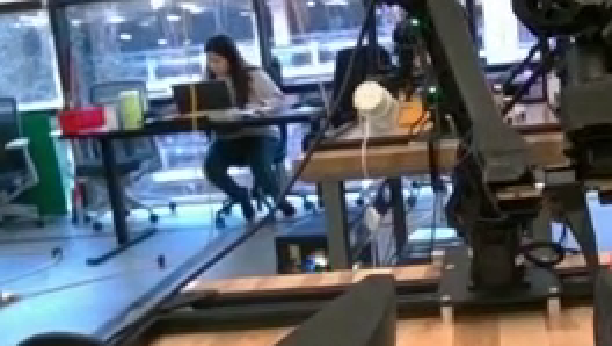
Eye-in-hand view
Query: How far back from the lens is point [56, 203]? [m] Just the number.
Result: 5.1
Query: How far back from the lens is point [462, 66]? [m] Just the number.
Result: 0.8
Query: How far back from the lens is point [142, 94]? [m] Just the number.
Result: 4.8
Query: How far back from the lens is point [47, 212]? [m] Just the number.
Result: 5.1
